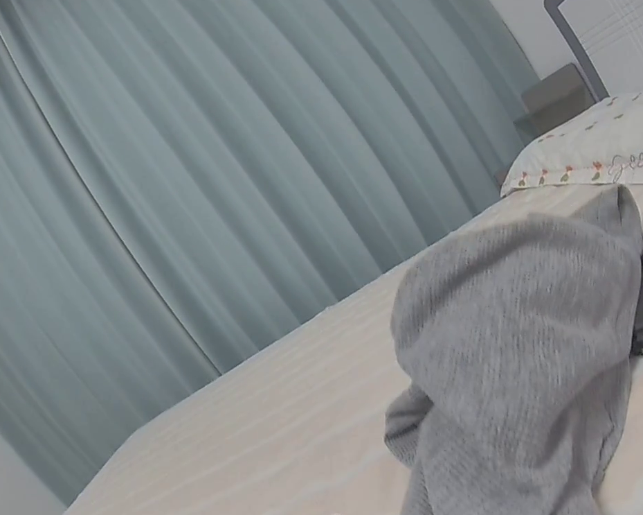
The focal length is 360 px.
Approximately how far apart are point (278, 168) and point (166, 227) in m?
0.494

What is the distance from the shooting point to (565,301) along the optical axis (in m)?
0.171

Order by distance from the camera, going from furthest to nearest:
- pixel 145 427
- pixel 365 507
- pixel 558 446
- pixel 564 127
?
pixel 145 427, pixel 564 127, pixel 365 507, pixel 558 446

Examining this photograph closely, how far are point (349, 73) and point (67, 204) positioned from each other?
1.255m

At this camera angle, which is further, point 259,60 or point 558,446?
point 259,60

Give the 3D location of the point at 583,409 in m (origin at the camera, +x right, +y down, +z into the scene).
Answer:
(0.131, 0.067, 0.141)

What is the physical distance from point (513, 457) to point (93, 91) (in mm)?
1786

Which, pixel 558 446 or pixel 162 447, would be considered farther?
pixel 162 447

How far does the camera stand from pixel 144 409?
1.487 meters

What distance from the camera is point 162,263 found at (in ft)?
4.583

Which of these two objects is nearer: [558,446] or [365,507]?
[558,446]

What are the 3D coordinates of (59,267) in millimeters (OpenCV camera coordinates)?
(-1190, -14, 1437)

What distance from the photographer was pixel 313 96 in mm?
1295

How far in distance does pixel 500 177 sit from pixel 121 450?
1677 mm

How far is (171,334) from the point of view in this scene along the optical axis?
1427mm

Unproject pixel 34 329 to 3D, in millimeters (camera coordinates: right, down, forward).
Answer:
(-1445, 276, 1491)

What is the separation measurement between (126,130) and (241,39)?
56.1 cm

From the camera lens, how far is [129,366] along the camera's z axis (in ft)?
4.805

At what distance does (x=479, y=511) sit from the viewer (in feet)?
0.343

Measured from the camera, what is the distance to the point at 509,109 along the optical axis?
1307 mm

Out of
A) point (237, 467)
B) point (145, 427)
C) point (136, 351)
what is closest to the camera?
point (237, 467)

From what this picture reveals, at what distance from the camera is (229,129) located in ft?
4.357

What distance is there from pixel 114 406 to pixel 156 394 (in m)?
0.279
